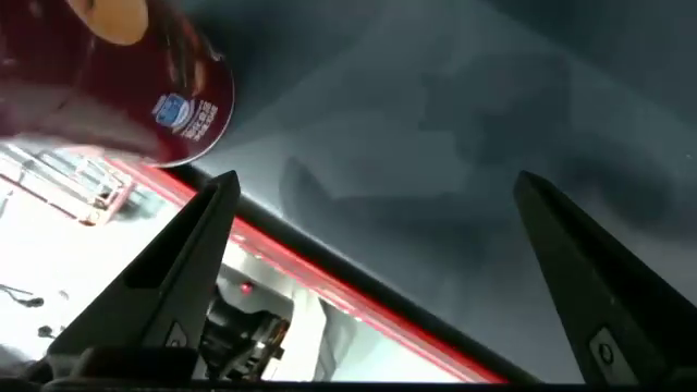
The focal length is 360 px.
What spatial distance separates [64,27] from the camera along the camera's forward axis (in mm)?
85

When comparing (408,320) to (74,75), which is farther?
(408,320)

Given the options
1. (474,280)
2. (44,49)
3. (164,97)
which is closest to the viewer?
(44,49)

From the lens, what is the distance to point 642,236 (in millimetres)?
168

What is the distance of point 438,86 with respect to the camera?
0.558 feet

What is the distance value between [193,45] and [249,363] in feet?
2.872

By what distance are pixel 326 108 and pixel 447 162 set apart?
0.062 meters

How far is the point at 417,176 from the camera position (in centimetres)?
16.9

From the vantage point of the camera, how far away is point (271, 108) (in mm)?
170

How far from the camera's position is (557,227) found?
98 millimetres

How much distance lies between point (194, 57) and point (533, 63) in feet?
0.497

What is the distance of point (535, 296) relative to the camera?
167mm

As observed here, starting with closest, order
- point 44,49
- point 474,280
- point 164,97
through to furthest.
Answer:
point 44,49 → point 164,97 → point 474,280

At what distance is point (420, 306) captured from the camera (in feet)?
0.546

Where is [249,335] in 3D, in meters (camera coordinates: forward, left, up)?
(0.868, 0.233, -0.338)

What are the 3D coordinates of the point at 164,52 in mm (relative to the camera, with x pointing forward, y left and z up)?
(121, 61, 48)

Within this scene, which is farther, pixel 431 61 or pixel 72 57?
pixel 431 61

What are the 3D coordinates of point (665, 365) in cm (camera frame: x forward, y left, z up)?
(6.4, -5.7, -3.0)

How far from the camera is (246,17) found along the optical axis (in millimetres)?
172

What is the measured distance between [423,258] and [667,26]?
0.161 metres

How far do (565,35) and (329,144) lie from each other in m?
0.125

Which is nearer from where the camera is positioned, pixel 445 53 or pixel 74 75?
pixel 74 75
